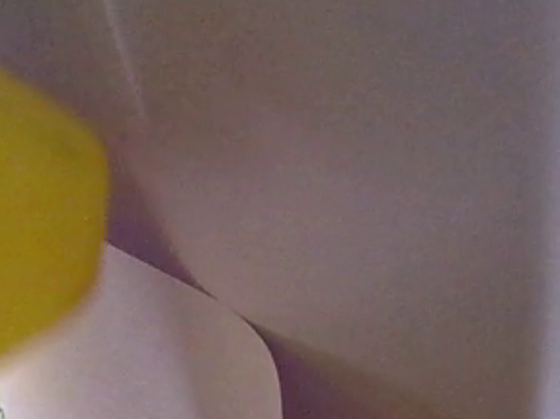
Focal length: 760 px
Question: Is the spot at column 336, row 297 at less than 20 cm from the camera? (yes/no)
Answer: yes

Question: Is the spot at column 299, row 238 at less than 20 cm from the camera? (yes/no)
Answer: yes

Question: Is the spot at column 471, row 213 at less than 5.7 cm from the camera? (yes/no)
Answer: no

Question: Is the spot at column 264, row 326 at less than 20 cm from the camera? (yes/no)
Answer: yes

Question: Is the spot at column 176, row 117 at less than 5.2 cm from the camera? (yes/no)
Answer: no

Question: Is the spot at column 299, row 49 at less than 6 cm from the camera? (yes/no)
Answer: no

